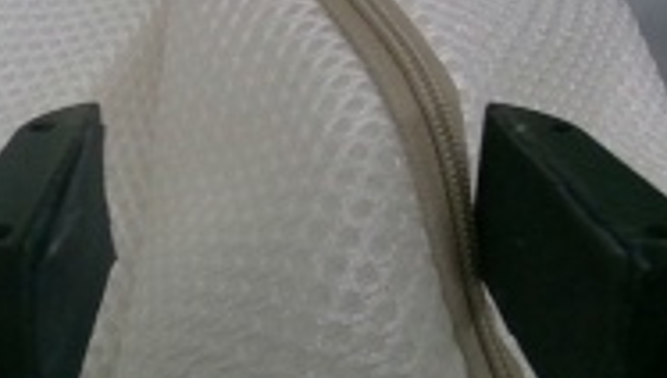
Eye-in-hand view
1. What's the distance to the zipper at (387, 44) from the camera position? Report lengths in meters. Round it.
0.12 meters
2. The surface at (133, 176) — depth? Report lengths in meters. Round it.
0.15 meters
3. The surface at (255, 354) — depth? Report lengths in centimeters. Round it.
10 centimeters
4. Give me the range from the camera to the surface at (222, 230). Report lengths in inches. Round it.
5 inches
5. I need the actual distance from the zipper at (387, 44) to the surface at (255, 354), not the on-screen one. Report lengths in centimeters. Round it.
5 centimeters
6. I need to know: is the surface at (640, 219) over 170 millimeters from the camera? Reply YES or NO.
NO
